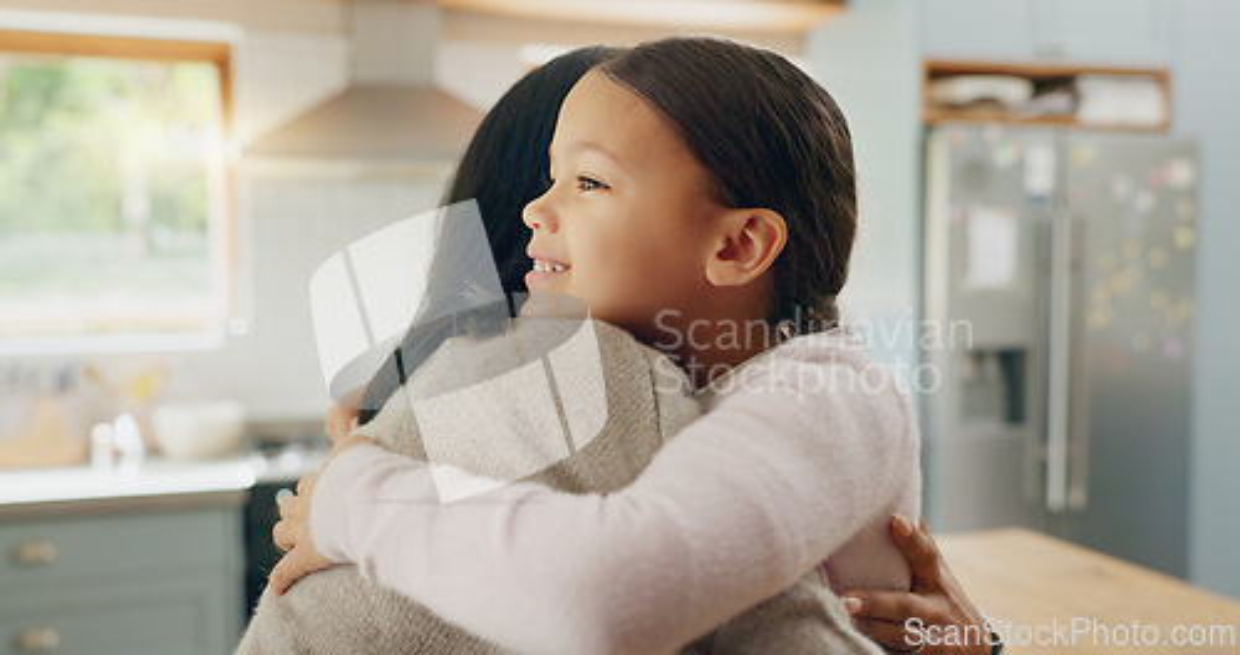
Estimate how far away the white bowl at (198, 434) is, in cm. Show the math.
Edge pixels: (152, 433), (246, 426)
Actual size ≈ 27.4 cm
Size in pixels = √((246 - 152)² + (433 - 426)²) = 94 px
Focal length ≈ 1000 px
Depth = focal length · actual size / size in pixels = 1000 · 27.4 / 94 = 291.5 cm
